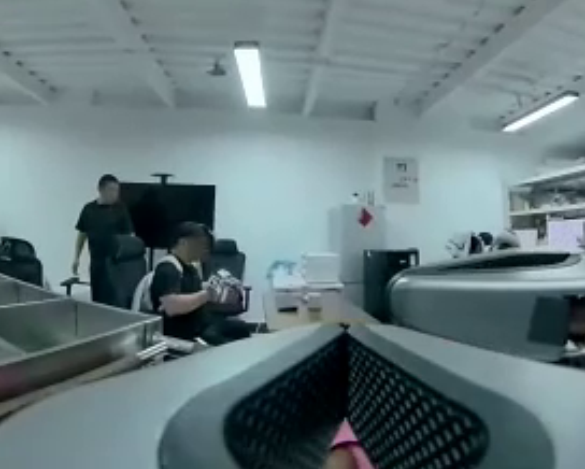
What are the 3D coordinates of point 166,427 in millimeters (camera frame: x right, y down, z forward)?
(-26, 40, 64)

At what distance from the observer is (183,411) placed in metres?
0.07

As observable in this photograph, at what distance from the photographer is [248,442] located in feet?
0.25

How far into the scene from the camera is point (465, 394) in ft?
0.22

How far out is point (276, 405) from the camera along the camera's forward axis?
3.34 inches

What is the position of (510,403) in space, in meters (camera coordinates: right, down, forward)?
(0.045, 0.039, 0.059)

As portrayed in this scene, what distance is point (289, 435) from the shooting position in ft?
0.29

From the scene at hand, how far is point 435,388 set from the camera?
0.07 metres

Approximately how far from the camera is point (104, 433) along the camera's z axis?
0.06 meters

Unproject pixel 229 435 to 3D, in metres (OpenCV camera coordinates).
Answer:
(-0.014, 0.043, 0.066)

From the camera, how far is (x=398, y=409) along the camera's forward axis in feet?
0.28

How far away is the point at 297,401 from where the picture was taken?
0.09m
